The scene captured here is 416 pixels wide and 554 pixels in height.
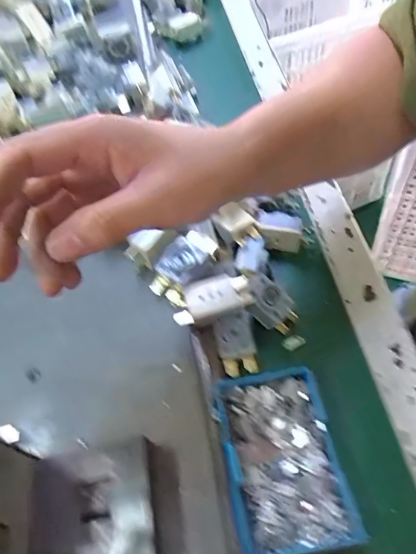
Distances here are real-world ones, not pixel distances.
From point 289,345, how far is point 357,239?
0.419ft

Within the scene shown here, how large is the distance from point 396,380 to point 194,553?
187 millimetres

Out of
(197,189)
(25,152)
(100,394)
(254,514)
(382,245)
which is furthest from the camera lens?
(382,245)

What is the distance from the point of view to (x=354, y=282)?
0.37m

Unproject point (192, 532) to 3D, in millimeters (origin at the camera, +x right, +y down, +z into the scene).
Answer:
(-9, 152, 232)

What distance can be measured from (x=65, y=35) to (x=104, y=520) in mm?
527

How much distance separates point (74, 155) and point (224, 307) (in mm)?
154

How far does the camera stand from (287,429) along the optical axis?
284 mm

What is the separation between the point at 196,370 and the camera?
0.30 metres

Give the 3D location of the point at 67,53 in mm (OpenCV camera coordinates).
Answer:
(-155, -246, 507)

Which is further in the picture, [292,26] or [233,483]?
[292,26]

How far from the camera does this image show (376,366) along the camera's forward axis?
1.014 feet

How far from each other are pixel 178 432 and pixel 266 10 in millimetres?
1188

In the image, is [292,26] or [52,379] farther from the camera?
[292,26]

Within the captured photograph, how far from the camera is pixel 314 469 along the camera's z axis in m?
0.27

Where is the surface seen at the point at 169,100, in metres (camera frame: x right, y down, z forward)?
(-0.038, -0.179, 0.457)

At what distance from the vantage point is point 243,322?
12.76 inches

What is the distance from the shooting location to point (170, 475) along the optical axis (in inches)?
9.94

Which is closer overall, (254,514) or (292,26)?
(254,514)

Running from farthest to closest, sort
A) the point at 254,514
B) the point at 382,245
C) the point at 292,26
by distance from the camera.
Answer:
the point at 292,26 → the point at 382,245 → the point at 254,514

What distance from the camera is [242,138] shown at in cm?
24.3

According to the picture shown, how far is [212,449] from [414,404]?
0.497ft

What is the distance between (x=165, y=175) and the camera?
207 millimetres
